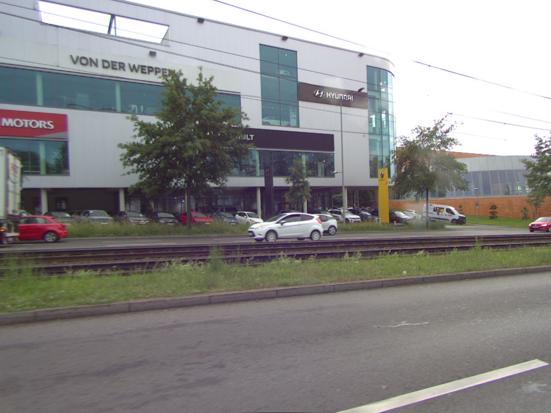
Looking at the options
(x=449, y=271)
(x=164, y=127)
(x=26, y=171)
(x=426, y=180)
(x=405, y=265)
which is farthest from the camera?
(x=426, y=180)

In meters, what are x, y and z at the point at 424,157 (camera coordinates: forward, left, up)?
(33.48, -14.90, 4.74)

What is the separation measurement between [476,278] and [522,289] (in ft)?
3.24

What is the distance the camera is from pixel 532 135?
45124 millimetres

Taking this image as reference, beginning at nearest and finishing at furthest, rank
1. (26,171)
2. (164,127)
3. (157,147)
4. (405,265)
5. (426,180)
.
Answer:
1. (405,265)
2. (26,171)
3. (157,147)
4. (164,127)
5. (426,180)

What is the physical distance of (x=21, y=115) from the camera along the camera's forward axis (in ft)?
93.1

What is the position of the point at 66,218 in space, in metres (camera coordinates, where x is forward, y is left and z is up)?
(18.43, 11.18, -0.63)

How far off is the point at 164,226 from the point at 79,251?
40.2 feet

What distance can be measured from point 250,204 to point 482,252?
47.7 meters

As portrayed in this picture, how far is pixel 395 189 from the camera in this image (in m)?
34.9

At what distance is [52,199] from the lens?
133ft

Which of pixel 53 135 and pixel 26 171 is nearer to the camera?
pixel 26 171

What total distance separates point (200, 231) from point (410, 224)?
20.8 meters

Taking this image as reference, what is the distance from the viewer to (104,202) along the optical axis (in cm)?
4335

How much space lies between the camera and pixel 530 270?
807 centimetres

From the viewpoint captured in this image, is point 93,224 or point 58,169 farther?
point 58,169

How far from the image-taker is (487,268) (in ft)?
25.4

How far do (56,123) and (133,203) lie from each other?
121ft

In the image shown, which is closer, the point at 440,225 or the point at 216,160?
the point at 216,160

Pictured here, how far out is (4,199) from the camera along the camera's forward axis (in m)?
14.3

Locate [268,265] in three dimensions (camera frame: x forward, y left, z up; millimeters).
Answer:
(7333, 155, -1232)

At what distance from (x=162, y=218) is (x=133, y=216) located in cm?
532

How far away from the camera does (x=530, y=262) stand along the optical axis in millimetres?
8687
